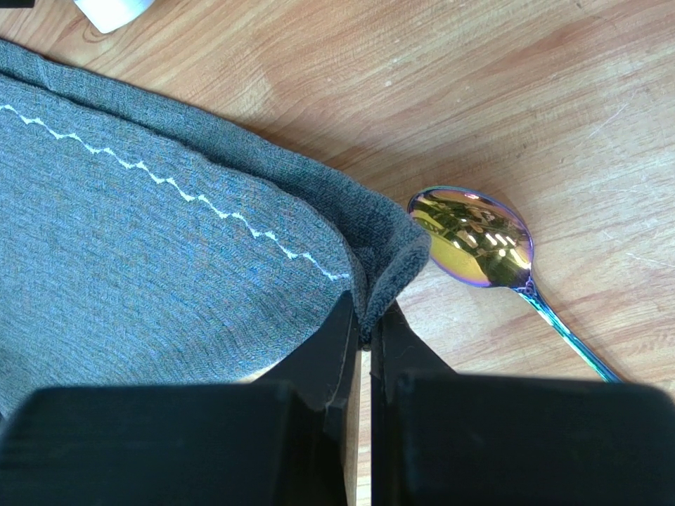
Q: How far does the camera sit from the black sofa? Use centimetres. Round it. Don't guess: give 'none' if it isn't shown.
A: none
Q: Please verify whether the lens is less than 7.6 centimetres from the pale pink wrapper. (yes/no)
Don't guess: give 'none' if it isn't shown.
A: none
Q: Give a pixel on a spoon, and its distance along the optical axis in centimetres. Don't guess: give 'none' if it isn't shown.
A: (472, 237), 16 centimetres
